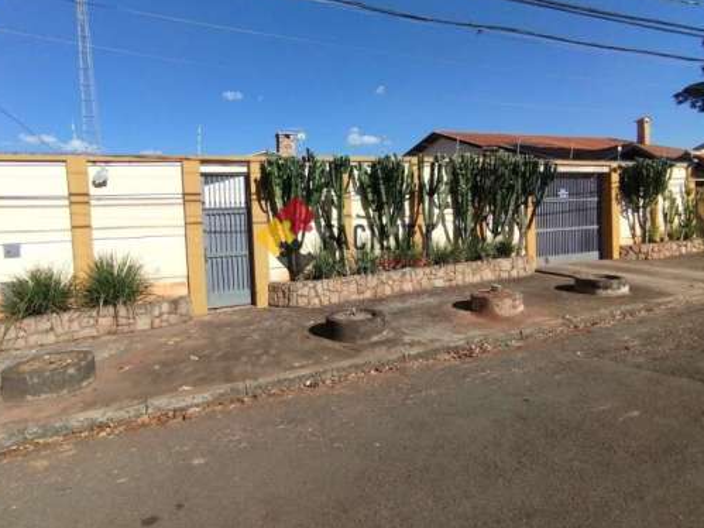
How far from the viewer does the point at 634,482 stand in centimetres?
304

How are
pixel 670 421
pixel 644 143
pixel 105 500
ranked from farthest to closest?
1. pixel 644 143
2. pixel 670 421
3. pixel 105 500

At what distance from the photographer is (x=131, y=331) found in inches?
289

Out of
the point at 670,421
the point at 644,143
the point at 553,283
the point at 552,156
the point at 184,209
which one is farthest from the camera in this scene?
the point at 644,143

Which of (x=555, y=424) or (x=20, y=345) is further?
(x=20, y=345)

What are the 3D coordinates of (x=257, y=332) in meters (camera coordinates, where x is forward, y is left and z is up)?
(7.01, 1.44, -1.02)

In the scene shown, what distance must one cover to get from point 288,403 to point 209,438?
37.2 inches

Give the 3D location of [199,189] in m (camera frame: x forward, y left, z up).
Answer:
(8.38, 2.82, 1.38)

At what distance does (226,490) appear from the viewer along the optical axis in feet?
10.4

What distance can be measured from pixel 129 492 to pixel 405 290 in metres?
7.02

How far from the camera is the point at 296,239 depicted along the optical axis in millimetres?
9191

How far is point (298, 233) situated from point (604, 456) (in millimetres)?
6785

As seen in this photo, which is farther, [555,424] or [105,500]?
[555,424]

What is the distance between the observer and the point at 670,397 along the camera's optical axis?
4365 millimetres

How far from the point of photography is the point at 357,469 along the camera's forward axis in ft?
11.0

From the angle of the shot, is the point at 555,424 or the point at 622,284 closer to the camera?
the point at 555,424

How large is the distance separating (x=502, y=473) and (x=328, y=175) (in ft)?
23.3

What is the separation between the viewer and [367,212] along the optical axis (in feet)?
32.5

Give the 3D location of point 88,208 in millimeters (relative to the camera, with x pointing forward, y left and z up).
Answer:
(7597, 4438, 947)

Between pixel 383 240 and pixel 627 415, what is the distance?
6.49 metres

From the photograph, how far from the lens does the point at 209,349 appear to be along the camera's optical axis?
6.24 m

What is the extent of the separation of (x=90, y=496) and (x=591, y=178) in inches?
562

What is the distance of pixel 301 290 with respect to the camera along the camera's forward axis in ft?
28.4
